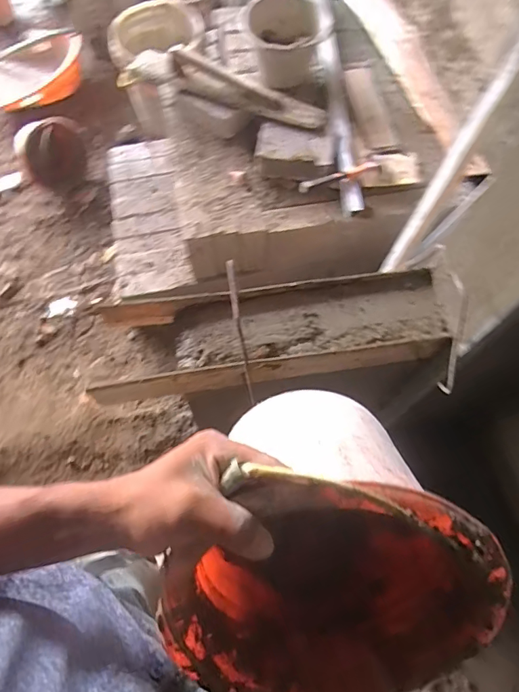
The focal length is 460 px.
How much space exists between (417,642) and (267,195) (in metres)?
1.107

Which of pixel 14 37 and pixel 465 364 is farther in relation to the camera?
pixel 14 37

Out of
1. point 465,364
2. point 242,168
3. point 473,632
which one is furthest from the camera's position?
point 242,168

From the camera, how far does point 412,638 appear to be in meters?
0.440

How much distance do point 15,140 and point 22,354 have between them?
85.7 cm

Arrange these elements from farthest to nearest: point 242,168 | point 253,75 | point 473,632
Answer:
1. point 253,75
2. point 242,168
3. point 473,632

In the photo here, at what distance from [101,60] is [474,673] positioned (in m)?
2.557

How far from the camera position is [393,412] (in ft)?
3.650

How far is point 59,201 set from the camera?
1744 millimetres

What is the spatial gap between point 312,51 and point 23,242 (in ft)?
3.774

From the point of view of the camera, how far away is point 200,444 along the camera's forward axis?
0.320 metres

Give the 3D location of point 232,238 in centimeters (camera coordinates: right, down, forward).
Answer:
(-7.1, -28.7, 123.4)

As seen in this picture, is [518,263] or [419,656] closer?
[419,656]

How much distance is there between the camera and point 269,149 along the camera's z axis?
1.255 metres

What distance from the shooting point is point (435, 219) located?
1.144m

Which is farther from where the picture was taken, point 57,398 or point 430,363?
point 57,398

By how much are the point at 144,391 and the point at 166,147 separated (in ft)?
3.579

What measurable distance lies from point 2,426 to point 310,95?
1.391 m

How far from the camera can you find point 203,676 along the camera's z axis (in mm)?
400

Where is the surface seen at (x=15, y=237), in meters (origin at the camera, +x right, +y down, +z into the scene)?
(-0.884, -0.394, 1.673)

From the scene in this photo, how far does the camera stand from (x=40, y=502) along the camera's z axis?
0.322 meters

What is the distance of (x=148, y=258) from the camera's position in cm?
141.9

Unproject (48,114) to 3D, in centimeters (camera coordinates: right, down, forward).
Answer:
(-76.8, -84.2, 168.1)
